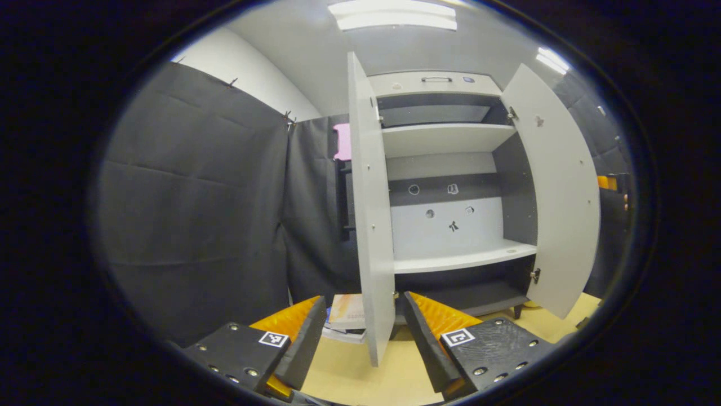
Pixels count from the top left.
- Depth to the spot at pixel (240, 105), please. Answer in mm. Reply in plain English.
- Relative to the camera, the spot at pixel (240, 105) sits at a depth of 752 millimeters.
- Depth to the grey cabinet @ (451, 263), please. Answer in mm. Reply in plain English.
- Relative to the camera, the grey cabinet @ (451, 263) sits at a depth of 473 millimeters.
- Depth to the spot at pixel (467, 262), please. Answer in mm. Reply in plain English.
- Relative to the camera, the spot at pixel (467, 262) sits at a depth of 440 millimeters.
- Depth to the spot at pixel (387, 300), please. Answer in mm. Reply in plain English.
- Relative to the camera, the spot at pixel (387, 300) sits at a depth of 340 millimeters.
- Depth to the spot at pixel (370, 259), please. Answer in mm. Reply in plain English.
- Relative to the camera, the spot at pixel (370, 259) sits at a depth of 241 millimeters.
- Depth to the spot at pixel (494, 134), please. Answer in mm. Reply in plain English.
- Relative to the camera, the spot at pixel (494, 134) sits at a depth of 467 millimeters.
